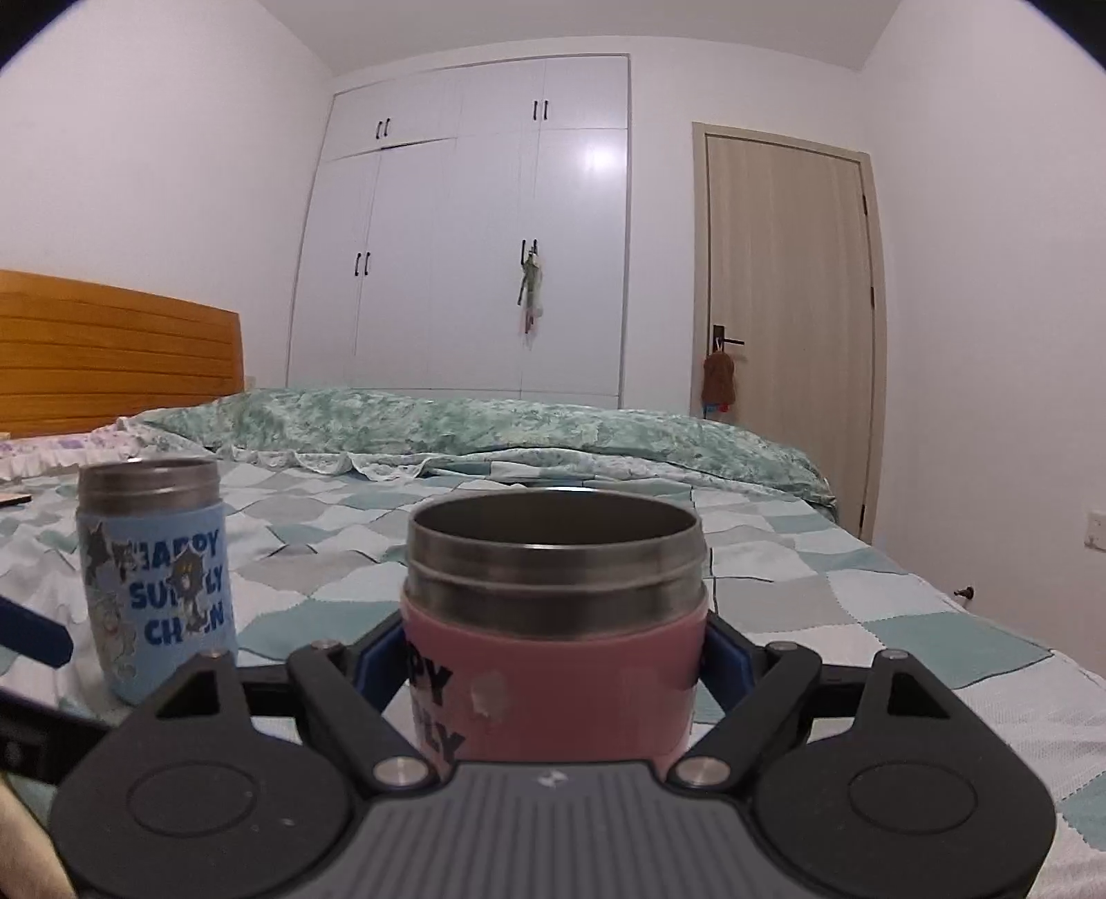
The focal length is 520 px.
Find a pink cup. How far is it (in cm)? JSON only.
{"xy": [554, 613], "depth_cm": 9.4}
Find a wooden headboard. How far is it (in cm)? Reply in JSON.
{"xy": [182, 363], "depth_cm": 160.4}
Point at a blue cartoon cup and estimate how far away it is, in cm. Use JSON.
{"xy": [151, 523], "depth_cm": 16.6}
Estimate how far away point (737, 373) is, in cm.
207.6
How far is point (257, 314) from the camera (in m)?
2.128
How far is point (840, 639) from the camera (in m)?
0.280
